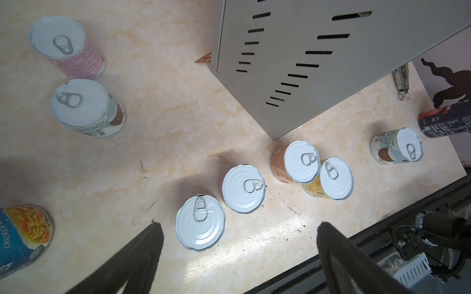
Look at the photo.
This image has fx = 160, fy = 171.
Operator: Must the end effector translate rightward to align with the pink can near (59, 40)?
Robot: No.
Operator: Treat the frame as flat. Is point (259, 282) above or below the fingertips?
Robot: Point (259, 282) appears below the fingertips in the frame.
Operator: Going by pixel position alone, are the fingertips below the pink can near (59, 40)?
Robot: Yes.
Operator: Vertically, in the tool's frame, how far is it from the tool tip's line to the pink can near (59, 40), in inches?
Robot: Seen from the wrist camera, the pink can near (59, 40) sits off the gripper axis vertically, at 4.0 inches up.
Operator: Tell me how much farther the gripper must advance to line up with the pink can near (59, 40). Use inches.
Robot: To be level with the pink can near (59, 40), the gripper must still advance 9.5 inches.
